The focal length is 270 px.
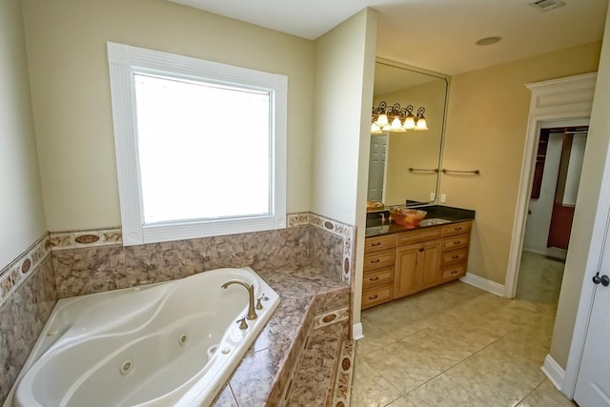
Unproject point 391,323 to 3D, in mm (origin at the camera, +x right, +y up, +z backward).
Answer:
(824, -1147, -2564)

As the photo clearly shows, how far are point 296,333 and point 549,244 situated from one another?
16.9 feet

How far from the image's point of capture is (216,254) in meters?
2.38

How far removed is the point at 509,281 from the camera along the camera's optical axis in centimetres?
305

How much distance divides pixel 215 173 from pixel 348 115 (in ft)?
4.01

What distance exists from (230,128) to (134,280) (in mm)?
1455

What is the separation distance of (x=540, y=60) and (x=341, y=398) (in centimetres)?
357

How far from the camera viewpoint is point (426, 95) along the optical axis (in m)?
3.40

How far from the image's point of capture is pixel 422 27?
2213 mm

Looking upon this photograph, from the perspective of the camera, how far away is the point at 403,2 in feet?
6.13

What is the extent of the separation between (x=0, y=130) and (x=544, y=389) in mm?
3516

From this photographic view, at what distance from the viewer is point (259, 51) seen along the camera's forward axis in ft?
7.61

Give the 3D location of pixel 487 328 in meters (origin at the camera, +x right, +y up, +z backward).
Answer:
(1.71, -1.17, -2.52)

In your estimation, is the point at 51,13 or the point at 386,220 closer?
the point at 51,13

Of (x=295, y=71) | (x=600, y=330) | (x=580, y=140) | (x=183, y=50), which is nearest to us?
(x=600, y=330)

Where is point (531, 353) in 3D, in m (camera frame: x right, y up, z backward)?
(1.85, -1.22, -2.19)

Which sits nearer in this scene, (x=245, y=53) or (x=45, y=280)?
(x=45, y=280)

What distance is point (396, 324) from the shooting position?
2.55 m

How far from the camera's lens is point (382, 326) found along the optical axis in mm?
2518

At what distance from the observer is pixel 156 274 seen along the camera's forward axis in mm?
2168

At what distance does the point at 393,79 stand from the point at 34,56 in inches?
122

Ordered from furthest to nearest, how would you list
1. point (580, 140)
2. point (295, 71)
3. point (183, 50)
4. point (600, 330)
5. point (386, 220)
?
1. point (580, 140)
2. point (386, 220)
3. point (295, 71)
4. point (183, 50)
5. point (600, 330)

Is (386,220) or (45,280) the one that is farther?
(386,220)
